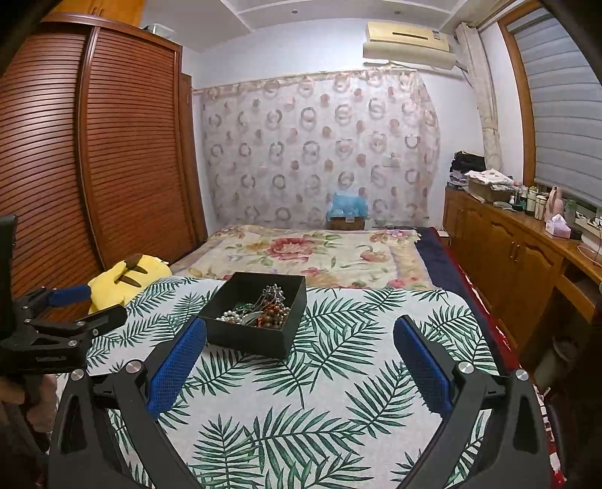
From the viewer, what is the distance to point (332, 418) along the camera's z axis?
0.655 ft

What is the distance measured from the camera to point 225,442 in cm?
17.3

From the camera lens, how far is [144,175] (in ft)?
3.097

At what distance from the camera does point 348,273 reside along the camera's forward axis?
3.309ft

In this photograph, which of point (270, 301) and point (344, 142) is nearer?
point (270, 301)

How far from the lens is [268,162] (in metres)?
2.074

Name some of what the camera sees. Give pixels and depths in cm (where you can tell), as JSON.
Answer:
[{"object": "yellow plush toy", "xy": [128, 280], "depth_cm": 63.9}, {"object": "slatted wooden wardrobe", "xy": [94, 151]}, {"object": "leaf-print table", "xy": [339, 376], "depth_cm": 25.1}, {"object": "black open box", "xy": [245, 337], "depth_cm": 28.0}]

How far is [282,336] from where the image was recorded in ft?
0.861

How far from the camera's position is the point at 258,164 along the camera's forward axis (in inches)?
82.35

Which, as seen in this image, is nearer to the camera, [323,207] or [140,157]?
[140,157]

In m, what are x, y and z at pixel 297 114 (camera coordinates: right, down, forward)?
(-0.020, -1.275, 1.846)

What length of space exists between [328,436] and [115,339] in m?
0.390

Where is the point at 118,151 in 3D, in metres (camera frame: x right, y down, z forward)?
(-0.829, -0.470, 0.739)

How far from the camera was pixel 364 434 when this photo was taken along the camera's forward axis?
175 mm

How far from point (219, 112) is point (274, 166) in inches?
32.93

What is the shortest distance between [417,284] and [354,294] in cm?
62.5

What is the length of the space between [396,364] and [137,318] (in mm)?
458

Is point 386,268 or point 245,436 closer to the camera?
point 245,436
